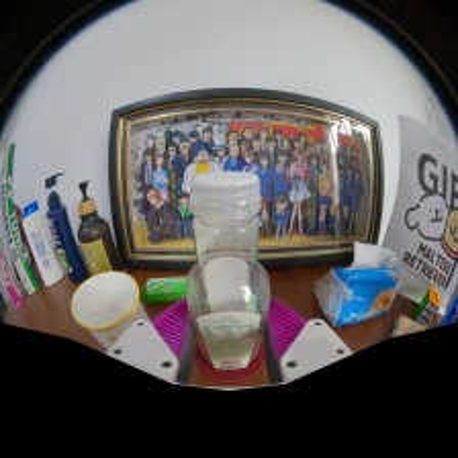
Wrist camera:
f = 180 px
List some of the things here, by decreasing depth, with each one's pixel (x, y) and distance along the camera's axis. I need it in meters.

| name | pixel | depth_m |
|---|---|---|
| framed picture | [315, 162] | 0.299 |
| green packet | [170, 289] | 0.267 |
| brown pump bottle | [99, 252] | 0.251 |
| blue tissue pack | [346, 295] | 0.182 |
| white paper cup | [105, 305] | 0.179 |
| purple coaster | [172, 324] | 0.096 |

